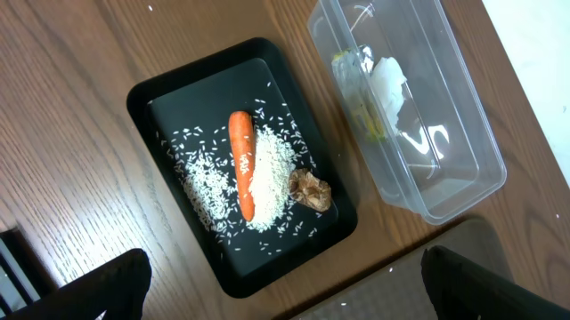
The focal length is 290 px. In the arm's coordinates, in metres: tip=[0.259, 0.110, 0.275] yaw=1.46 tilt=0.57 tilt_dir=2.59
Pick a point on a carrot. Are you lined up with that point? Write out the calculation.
Carrot: pixel (240, 127)
Where the gripper would land: (228, 197)
Error right in the image ~ 0.012 m
Error up in the image ~ 0.086 m
Image right, in the arm's axes = (cos(yaw), sin(yaw)) = (cos(1.46), sin(1.46)) = (0.111, 0.994)
Image up, in the arm's axes = (-sin(yaw), cos(yaw)) = (-0.994, 0.111)
Move = error right * image right + error up * image up = 0.012 * (0.111, 0.994) + 0.086 * (-0.994, 0.111) = (-0.084, 0.021) m
Goal = tip + move = (0.259, 0.110) + (-0.084, 0.021) = (0.175, 0.131) m
Distance to move = sqrt((-0.084)**2 + 0.021**2) = 0.087 m
Lined up (within 0.02 m)? 0.087 >= 0.02, so no
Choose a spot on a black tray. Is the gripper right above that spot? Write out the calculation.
Black tray: pixel (189, 98)
Where the gripper would land: (228, 197)
Error right in the image ~ -0.050 m
Error up in the image ~ 0.124 m
Image right, in the arm's axes = (cos(yaw), sin(yaw)) = (cos(1.46), sin(1.46)) = (0.111, 0.994)
Image up, in the arm's axes = (-sin(yaw), cos(yaw)) = (-0.994, 0.111)
Move = error right * image right + error up * image up = -0.050 * (0.111, 0.994) + 0.124 * (-0.994, 0.111) = (-0.129, -0.036) m
Goal = tip + move = (0.259, 0.110) + (-0.129, -0.036) = (0.130, 0.074) m
Distance to move = sqrt((-0.129)**2 + (-0.036)**2) = 0.134 m
Lined up (within 0.02 m)? 0.134 >= 0.02, so no
